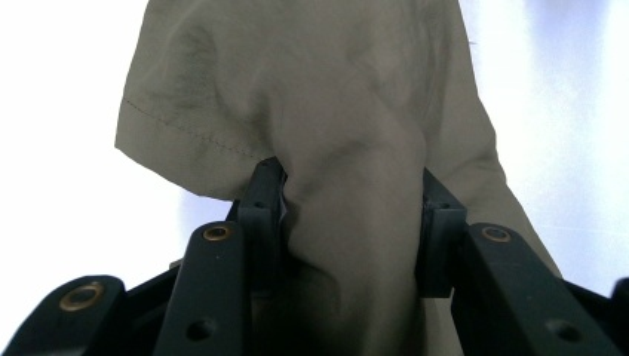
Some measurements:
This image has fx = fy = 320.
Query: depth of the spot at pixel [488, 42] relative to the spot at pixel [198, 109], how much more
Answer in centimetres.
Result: ~9.5 cm
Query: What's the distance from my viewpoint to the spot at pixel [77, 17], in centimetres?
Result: ~24.3 cm
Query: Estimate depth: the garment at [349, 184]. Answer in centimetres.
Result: ~8.4 cm
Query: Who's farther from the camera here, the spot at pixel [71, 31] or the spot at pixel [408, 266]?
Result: The spot at pixel [71, 31]
